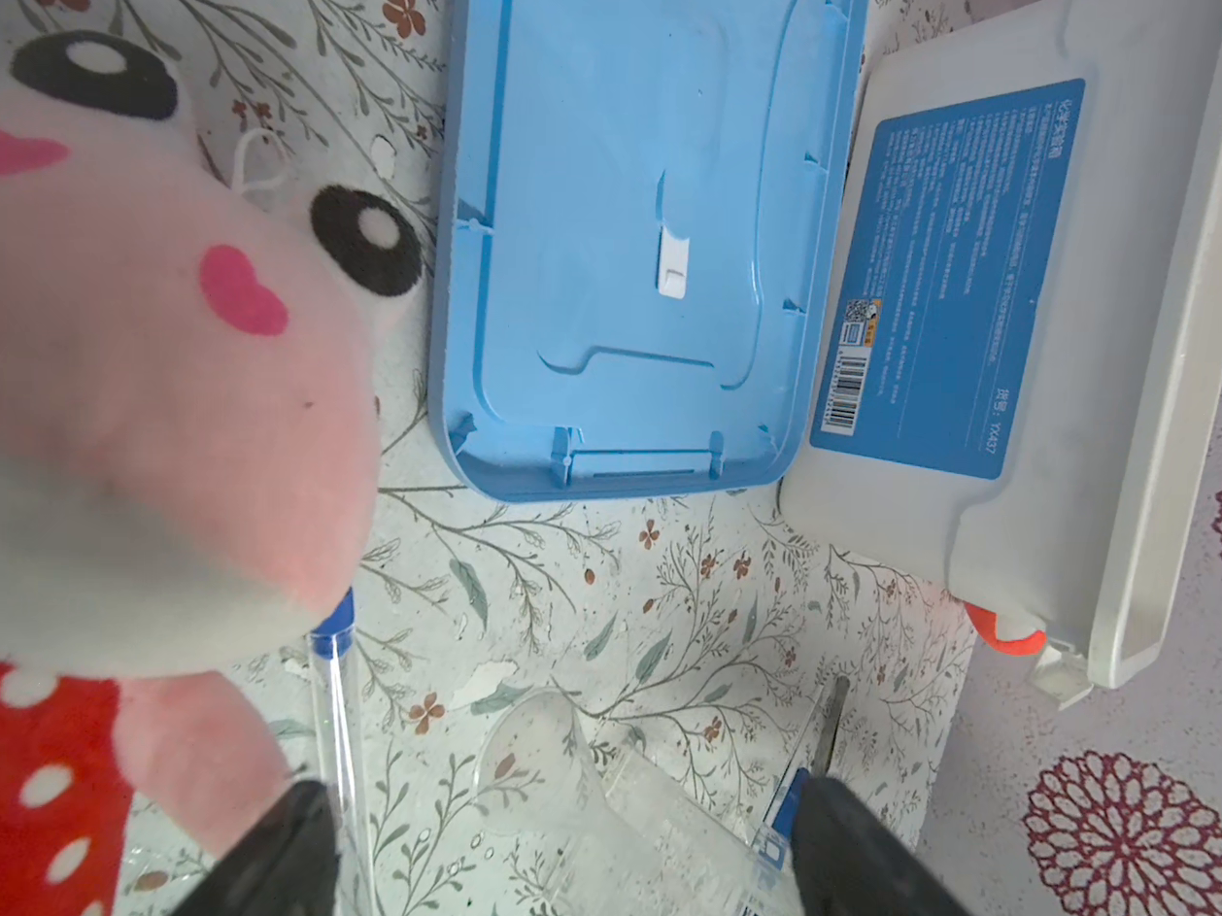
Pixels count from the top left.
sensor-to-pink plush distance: 9.5 cm
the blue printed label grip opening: 9.9 cm
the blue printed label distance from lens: 33.7 cm
